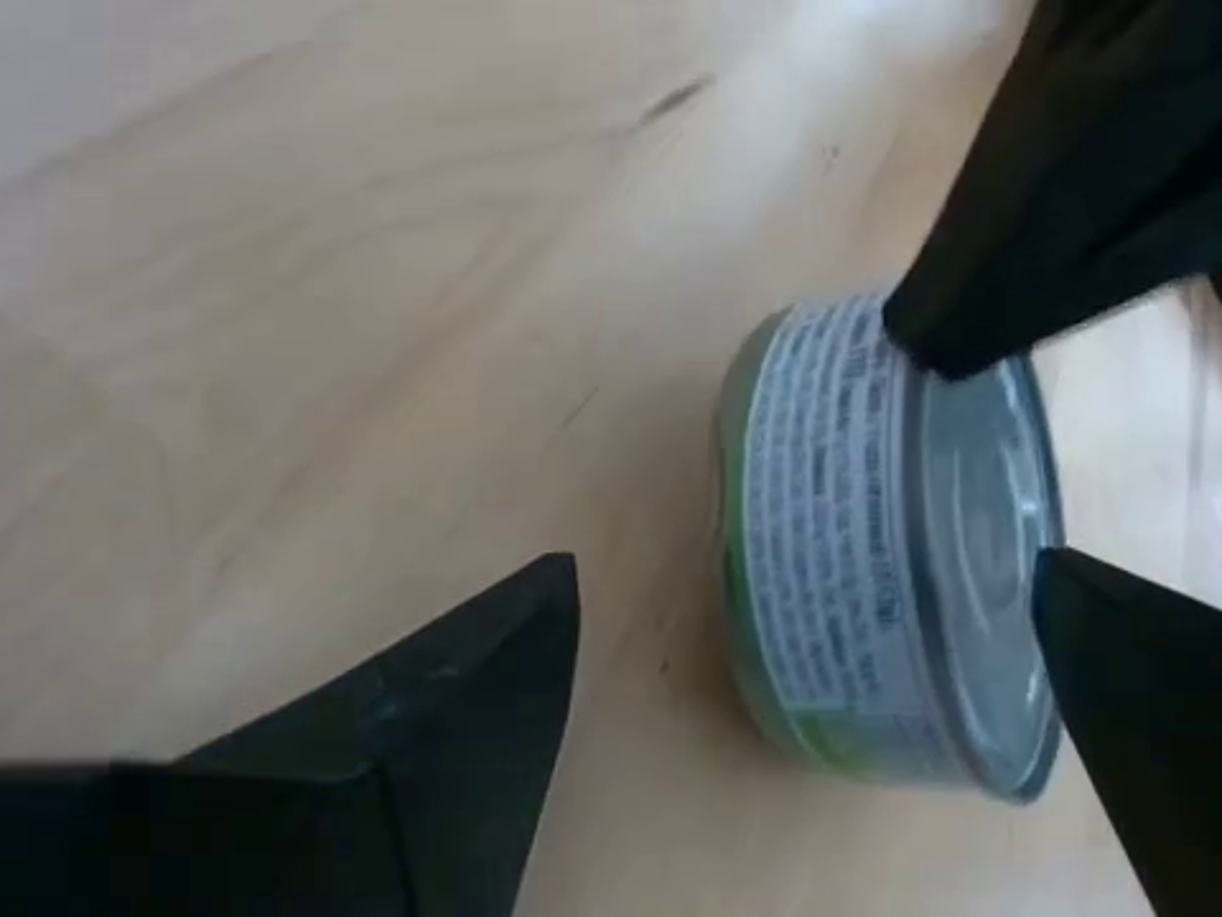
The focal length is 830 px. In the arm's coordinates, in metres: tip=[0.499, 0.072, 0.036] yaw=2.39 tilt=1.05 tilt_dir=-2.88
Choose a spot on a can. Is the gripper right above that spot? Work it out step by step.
Can: at (887, 462)
Spot straight below the gripper: (618, 647)
Error right in the picture ≈ 0.006 m
Error up in the picture ≈ 0.018 m
Picture right, in the arm's axes = (cos(yaw), sin(yaw)) = (cos(2.39), sin(2.39)) = (-0.731, 0.683)
Picture up, in the arm's axes = (-sin(yaw), cos(yaw)) = (-0.683, -0.731)
Move = error right × picture right + error up × picture up = 0.006 × (-0.731, 0.683) + 0.018 × (-0.683, -0.731) = (-0.017, -0.009) m
Target = tip + move = (0.499, 0.072) + (-0.017, -0.009) = (0.482, 0.063) m
Distance to move = √((-0.017)² + (-0.009)²) = 0.019 m
Lined up (within 0.02 m)? 0.019 < 0.02, so yes
